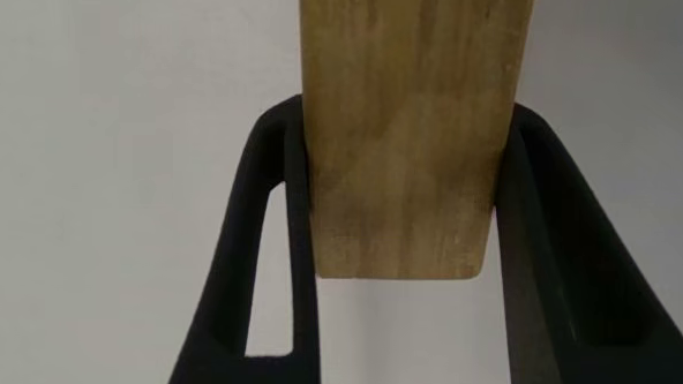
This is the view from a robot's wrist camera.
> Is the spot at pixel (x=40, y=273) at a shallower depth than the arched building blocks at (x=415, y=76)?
Nope
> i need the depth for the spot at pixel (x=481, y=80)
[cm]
9.9
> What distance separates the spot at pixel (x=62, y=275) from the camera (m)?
0.210
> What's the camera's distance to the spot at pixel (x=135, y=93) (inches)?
6.6
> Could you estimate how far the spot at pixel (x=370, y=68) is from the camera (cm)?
9.8
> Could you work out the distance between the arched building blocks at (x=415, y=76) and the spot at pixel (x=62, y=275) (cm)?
14.7
